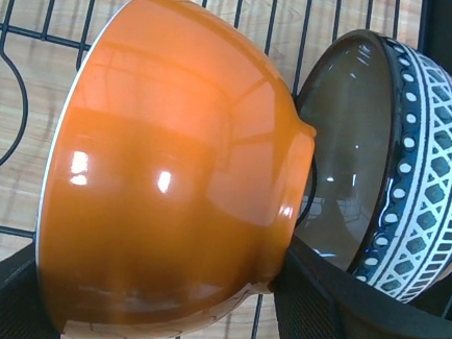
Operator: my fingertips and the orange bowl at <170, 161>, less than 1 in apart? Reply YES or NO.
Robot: NO
